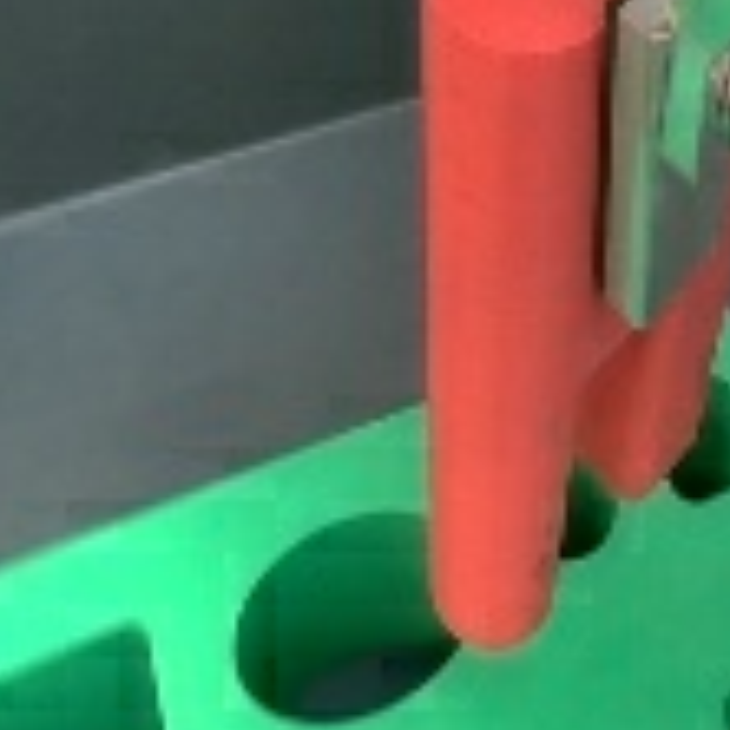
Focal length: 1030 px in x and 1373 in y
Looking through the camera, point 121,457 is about 323 mm away.
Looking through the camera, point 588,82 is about 112 mm away.
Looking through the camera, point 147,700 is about 255 mm away.
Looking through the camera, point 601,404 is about 178 mm away.
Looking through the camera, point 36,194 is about 376 mm away.
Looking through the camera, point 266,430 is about 325 mm away.
